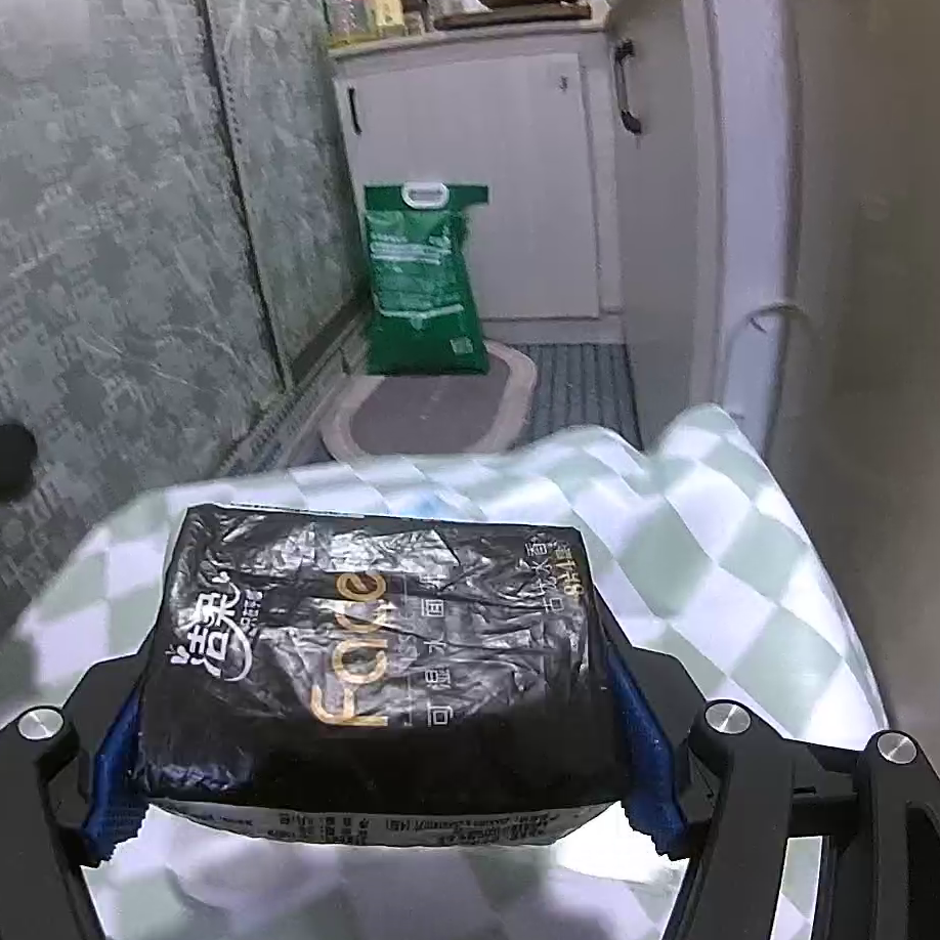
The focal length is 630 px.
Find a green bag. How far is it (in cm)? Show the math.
Pixel: (426, 328)
Edges: (426, 182), (428, 373)
Size in the image = sqrt((428 - 426)^2 + (373 - 182)^2) = 191 px
Physical size ≈ 41.6 cm
Depth = focal length * physical size / size in the image = 630 * 41.6 / 191 = 137.2 cm
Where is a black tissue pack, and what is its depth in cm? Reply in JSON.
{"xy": [352, 679], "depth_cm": 8.2}
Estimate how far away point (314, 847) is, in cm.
13.0
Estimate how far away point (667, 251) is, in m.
0.600
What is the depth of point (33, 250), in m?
0.549
